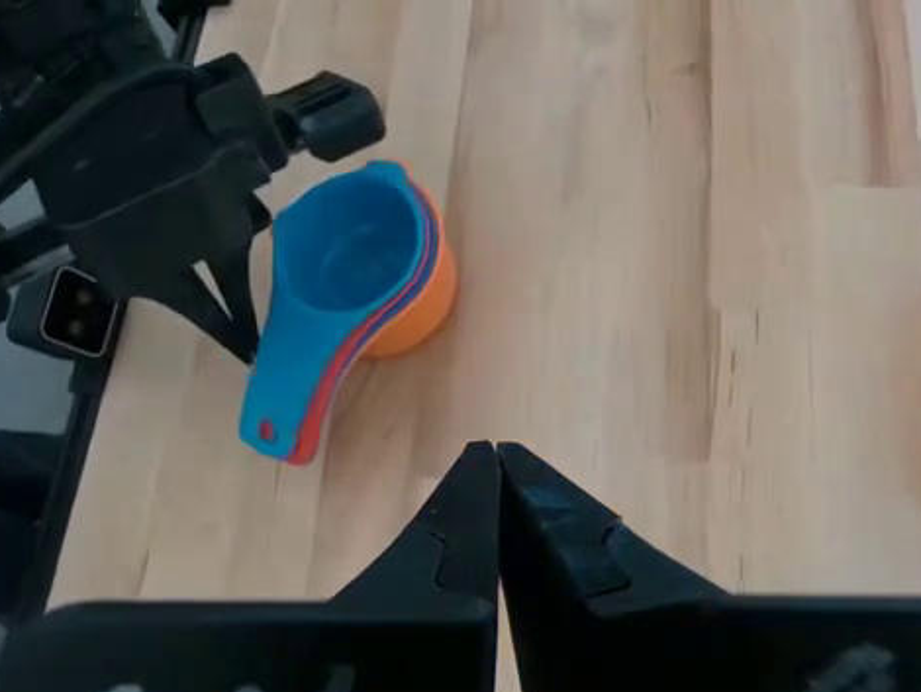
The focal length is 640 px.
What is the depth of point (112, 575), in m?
0.339
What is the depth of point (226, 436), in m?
0.347
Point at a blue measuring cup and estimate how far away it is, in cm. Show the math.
Position in the image: (351, 232)
Edges: (247, 387), (404, 172)
Apparent size = sqrt((404 - 247)^2 + (387 - 172)^2) = 266 px
True size ≈ 12.1 cm
Distance from the camera = focal length * true size / apparent size = 640 * 12.1 / 266 = 29.1 cm
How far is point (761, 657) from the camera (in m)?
0.036
